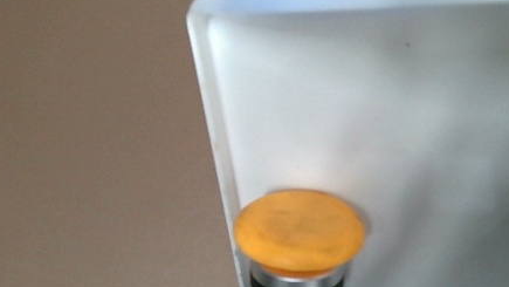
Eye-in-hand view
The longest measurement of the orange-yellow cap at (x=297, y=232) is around 1.6 in.
